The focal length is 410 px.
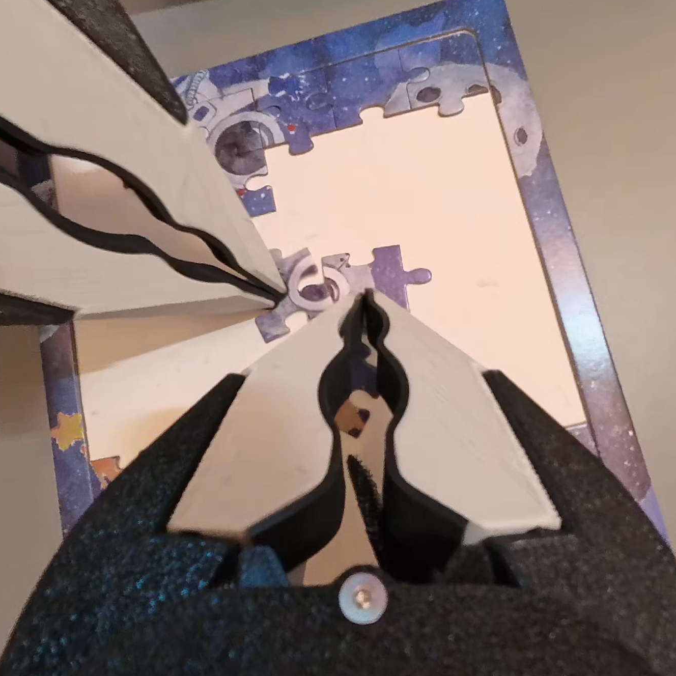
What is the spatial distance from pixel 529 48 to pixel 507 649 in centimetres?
19.7

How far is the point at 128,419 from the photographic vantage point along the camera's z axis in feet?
0.556

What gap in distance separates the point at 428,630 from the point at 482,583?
0.012 meters

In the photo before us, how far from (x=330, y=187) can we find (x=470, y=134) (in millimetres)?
59

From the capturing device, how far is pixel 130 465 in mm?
77

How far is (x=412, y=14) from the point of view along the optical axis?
0.549 ft

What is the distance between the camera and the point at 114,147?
0.102m

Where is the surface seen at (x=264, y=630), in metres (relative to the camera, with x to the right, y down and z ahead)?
(-0.008, 0.035, 0.049)

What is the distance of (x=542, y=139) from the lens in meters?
0.153

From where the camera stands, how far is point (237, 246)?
13.0 cm

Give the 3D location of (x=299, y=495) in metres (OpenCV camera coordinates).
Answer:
(-0.006, 0.026, 0.069)

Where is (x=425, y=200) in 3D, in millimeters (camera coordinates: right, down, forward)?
(35, -55, 159)

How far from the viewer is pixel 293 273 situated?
16.5 centimetres

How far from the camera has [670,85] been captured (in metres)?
0.147

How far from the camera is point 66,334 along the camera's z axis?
17.8 cm
